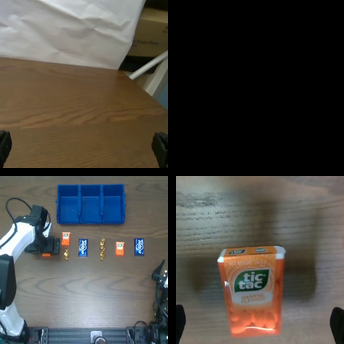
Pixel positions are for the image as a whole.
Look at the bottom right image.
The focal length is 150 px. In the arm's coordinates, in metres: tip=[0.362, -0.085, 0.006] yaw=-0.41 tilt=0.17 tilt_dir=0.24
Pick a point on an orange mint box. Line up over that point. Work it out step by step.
Orange mint box: at (252, 290)
Spot straight below the gripper: (254, 313)
Error right in the image ~ -0.001 m
Error up in the image ~ 0.018 m
Image right, in the arm's axes = (cos(yaw), sin(yaw)) = (cos(-0.41), sin(-0.41)) = (0.917, -0.399)
Image up, in the arm's axes = (-sin(yaw), cos(yaw)) = (0.399, 0.917)
Move = error right * image right + error up * image up = -0.001 * (0.917, -0.399) + 0.018 * (0.399, 0.917) = (0.006, 0.017) m
Target = tip + move = (0.362, -0.085) + (0.006, 0.017) = (0.368, -0.068) m
Distance to move = sqrt(0.006**2 + 0.017**2) = 0.018 m
Lined up before moving (within 0.02 m)? 0.018 < 0.02, so yes
